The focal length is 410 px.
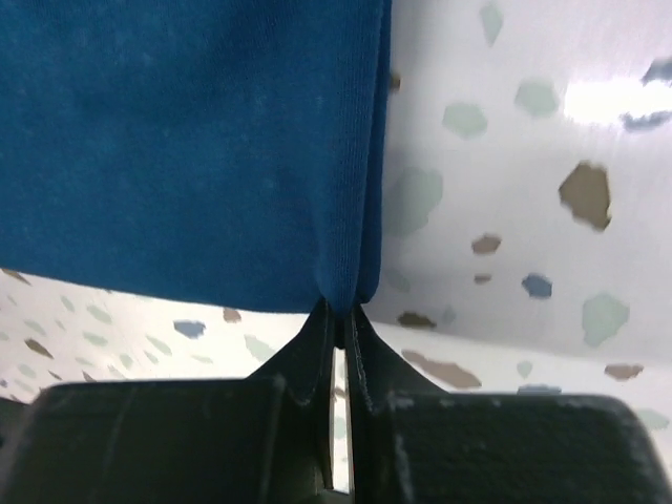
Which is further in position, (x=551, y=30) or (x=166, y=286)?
(x=166, y=286)

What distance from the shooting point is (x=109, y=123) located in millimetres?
130

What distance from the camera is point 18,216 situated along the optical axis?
165 millimetres

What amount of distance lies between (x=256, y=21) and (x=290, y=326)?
0.11 metres

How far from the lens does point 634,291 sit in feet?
0.37

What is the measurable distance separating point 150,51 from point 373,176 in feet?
0.23

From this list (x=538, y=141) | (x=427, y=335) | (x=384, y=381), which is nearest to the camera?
(x=384, y=381)

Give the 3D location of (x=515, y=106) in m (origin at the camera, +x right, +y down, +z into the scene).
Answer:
(0.040, -0.035, 0.095)

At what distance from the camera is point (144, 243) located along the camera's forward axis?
6.11 inches

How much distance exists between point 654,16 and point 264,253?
11.7 cm

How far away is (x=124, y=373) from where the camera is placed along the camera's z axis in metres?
0.24

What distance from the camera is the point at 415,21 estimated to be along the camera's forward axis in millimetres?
92

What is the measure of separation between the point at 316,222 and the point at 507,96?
0.06 meters

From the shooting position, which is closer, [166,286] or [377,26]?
[377,26]

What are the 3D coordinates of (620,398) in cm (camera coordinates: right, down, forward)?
(9.2, 4.7, 13.6)

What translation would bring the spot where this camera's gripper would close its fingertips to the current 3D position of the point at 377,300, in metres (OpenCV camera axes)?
(0.013, -0.003, -0.005)

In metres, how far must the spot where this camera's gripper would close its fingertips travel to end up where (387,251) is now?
0.03

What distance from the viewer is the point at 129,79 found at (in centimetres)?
11.8

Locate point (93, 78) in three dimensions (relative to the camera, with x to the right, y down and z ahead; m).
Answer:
(-0.075, -0.054, 0.122)

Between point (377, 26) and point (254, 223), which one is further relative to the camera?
point (254, 223)

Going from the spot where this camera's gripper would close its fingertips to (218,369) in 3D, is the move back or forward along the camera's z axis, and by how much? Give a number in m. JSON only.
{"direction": "forward", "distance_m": 0.055}

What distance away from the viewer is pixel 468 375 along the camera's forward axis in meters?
0.15

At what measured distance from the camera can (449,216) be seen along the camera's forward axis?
11.7 centimetres

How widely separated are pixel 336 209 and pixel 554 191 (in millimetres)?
57

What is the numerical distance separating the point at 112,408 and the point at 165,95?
0.11 meters

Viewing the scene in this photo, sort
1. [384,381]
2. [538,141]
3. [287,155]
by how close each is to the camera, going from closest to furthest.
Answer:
[384,381]
[538,141]
[287,155]

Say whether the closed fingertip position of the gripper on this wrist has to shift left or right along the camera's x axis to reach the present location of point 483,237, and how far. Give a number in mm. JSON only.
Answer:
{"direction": "right", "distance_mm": 41}
